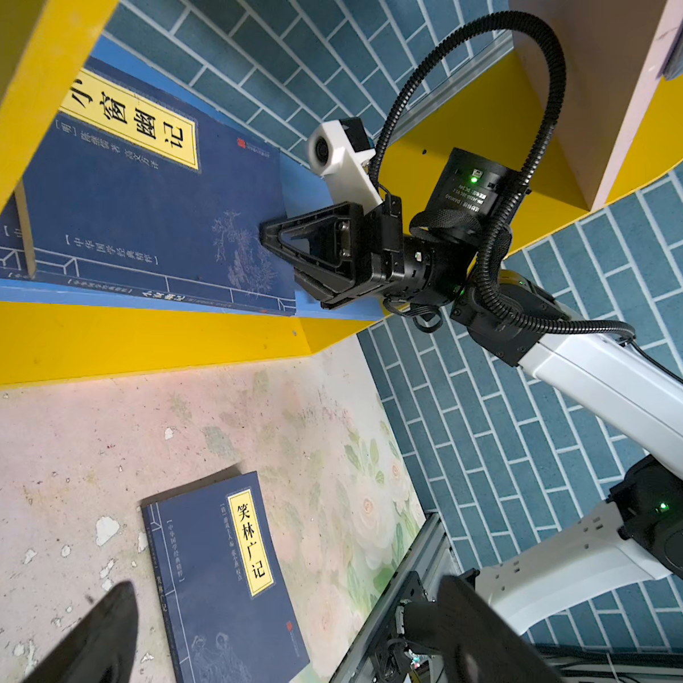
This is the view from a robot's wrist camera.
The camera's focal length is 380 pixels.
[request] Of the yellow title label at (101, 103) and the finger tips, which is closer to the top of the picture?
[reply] the yellow title label at (101, 103)
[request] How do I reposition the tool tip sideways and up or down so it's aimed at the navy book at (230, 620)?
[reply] left by 1.9 in, down by 10.3 in
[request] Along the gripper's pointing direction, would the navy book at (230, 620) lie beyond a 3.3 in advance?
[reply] yes
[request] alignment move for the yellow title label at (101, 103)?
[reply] left by 3.9 in, up by 4.6 in
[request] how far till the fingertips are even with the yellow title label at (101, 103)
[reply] 7.5 in
